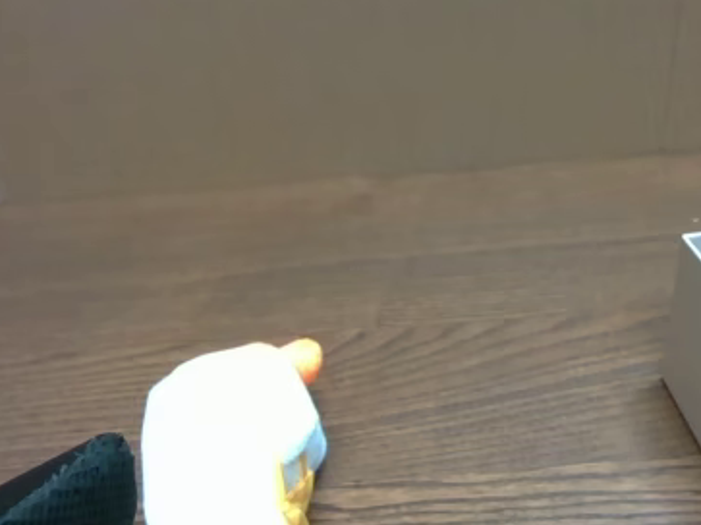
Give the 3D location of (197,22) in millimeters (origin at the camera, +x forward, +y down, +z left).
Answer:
(556, -206, 128)

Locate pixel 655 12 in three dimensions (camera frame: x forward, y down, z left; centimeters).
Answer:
(51.1, -22.0, -26.7)

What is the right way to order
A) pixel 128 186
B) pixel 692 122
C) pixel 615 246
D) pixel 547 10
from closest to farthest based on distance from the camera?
1. pixel 615 246
2. pixel 547 10
3. pixel 692 122
4. pixel 128 186

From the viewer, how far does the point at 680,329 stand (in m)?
0.29

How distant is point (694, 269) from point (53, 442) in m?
0.34

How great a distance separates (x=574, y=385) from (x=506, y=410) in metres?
0.04

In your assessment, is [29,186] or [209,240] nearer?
[209,240]

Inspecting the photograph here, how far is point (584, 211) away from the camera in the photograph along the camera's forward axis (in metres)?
0.50

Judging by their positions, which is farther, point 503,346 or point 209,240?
point 209,240

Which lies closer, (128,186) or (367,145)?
(367,145)

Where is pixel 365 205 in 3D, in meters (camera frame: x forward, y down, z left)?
(0.567, -0.051, -0.016)

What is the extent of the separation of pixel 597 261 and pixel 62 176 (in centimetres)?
50.7

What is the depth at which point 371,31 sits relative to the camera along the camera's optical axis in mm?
546

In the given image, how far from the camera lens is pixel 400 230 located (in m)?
0.52

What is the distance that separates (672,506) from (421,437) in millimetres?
124

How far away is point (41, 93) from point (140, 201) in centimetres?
12.5

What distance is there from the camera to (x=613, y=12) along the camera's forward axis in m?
0.52

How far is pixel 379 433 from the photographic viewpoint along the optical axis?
0.33 m

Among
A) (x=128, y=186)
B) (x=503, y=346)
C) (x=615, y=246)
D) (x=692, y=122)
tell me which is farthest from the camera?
(x=128, y=186)

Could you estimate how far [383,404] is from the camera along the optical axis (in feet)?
1.15

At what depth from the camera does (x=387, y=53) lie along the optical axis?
0.55 metres

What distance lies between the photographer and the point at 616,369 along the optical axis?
34.1cm

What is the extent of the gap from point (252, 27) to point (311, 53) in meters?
0.05
